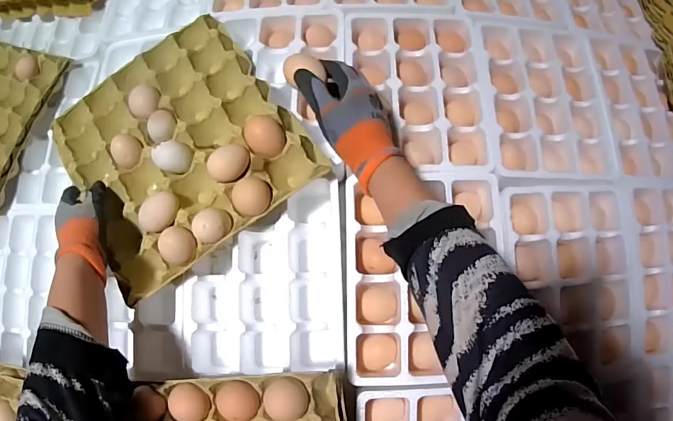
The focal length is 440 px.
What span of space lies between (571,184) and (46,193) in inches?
28.24

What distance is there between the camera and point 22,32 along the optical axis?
2.021 feet

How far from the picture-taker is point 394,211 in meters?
0.41

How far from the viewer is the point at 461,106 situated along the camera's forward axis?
550mm

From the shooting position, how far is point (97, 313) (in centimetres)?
36.6

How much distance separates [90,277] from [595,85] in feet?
2.25

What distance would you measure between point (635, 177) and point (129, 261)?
67.5 cm

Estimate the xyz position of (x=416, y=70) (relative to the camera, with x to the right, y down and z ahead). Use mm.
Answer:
(110, -191, 568)

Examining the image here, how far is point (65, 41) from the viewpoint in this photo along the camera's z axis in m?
0.59

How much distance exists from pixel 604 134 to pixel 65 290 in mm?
678

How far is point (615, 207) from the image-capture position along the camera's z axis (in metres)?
0.50

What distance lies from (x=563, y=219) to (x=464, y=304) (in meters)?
0.27

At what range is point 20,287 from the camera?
0.49m

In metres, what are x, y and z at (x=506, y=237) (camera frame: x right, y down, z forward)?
(0.201, 0.031, 0.486)

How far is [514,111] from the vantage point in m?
0.54

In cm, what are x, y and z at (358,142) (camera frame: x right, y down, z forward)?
(2.2, -6.6, 42.3)

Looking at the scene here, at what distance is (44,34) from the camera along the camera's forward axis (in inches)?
24.01
